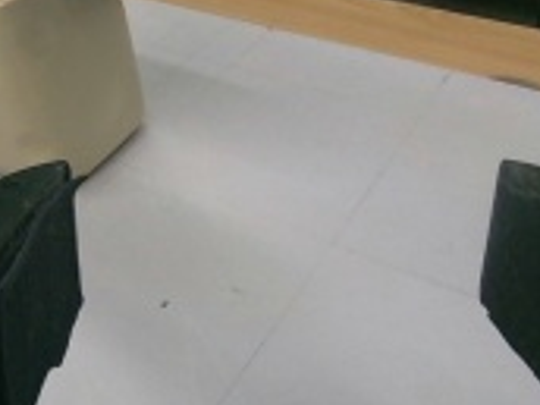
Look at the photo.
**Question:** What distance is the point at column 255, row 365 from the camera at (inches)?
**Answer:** 10.3 in

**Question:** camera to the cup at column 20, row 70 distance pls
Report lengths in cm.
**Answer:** 28.3 cm

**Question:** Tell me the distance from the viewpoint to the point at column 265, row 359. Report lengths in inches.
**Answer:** 10.4 in

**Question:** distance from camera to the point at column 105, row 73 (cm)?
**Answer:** 32.0 cm

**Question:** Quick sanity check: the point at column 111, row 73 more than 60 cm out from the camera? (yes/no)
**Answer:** No

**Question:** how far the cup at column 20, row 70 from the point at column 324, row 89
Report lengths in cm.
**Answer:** 17.4 cm

